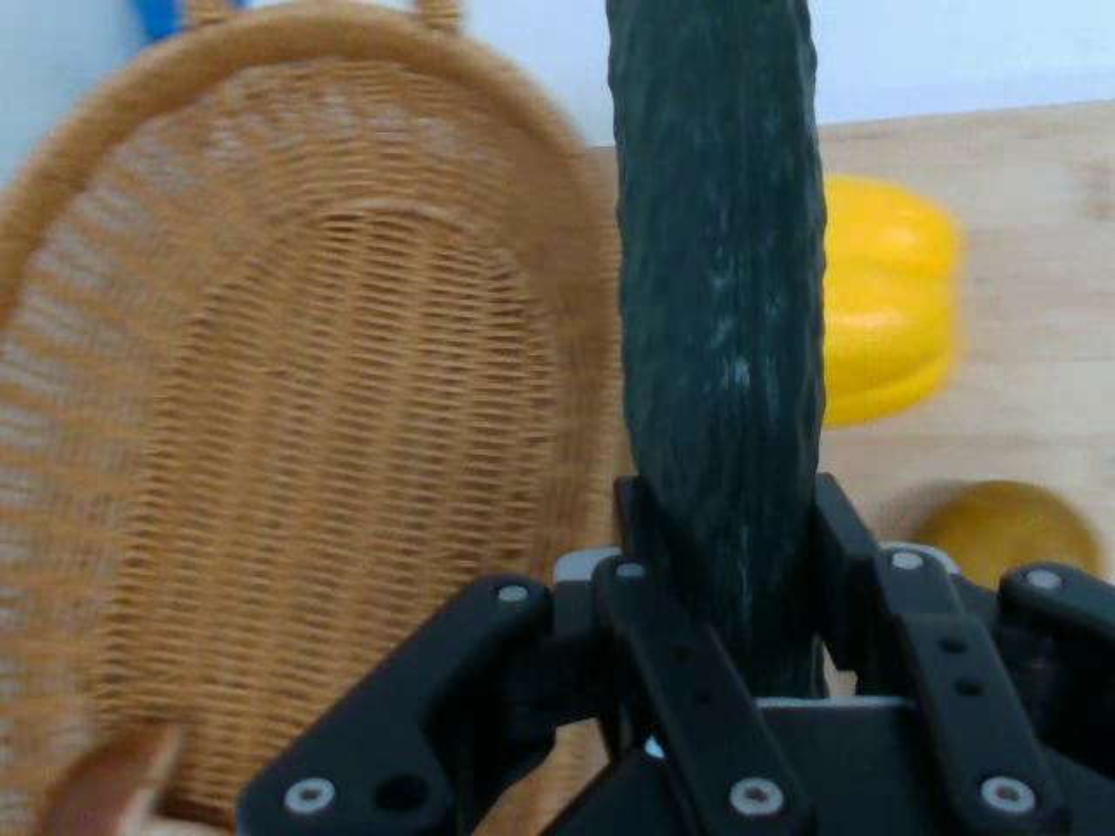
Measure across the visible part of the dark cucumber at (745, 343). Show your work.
Real span: about 3.2 cm
Endpoints: (623, 350), (823, 340)
Span in pixels = sqrt((823 - 623)^2 + (350 - 340)^2) = 200 px
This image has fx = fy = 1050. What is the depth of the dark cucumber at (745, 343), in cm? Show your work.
Distance from the camera = focal length * real span / span in pixels = 1050 * 3.2 / 200 = 16.8 cm
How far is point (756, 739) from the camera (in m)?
0.101
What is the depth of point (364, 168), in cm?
41.8
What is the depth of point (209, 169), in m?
0.420
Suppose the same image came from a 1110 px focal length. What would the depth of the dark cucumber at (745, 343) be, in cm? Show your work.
Distance from the camera = focal length * real span / span in pixels = 1110 * 3.2 / 200 = 17.8 cm
